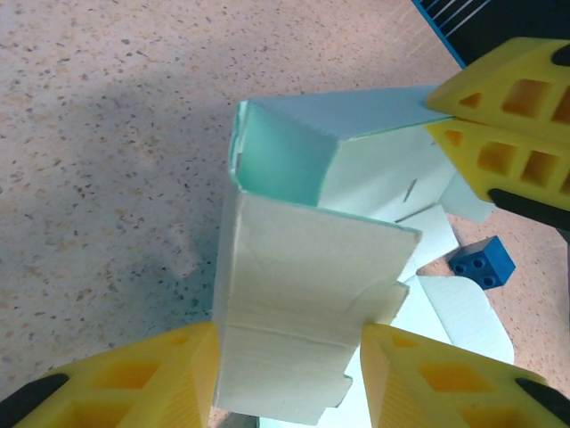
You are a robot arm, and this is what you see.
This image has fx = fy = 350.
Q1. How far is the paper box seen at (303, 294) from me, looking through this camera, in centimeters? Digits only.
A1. 8.5

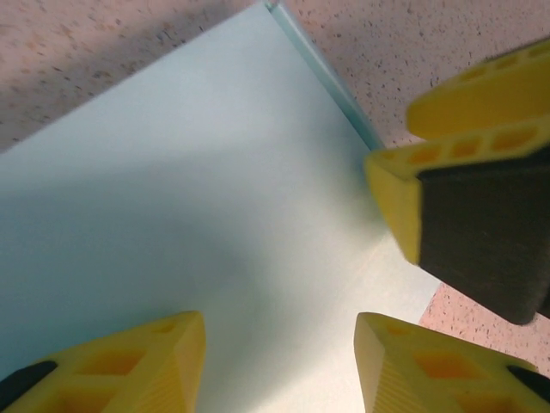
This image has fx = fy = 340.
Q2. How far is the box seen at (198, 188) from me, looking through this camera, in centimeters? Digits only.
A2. 10.5

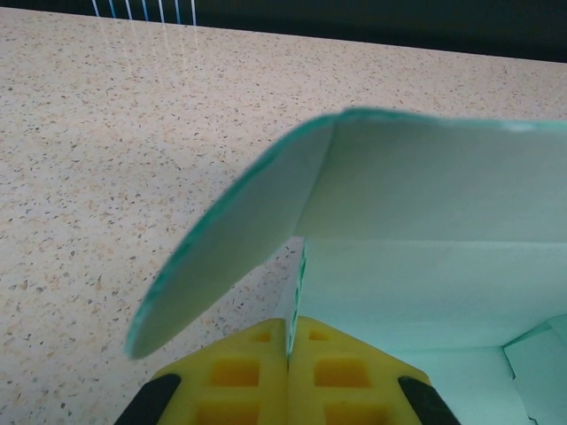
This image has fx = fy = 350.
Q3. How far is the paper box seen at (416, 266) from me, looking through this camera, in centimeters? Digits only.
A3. 10.2

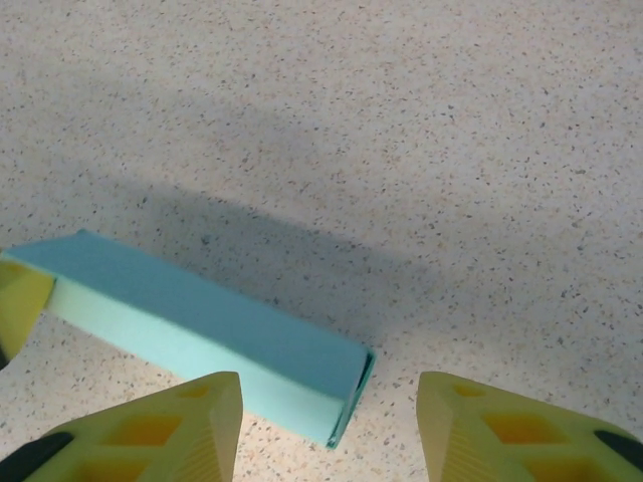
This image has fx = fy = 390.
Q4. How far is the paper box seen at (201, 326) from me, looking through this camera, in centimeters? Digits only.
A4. 16.1

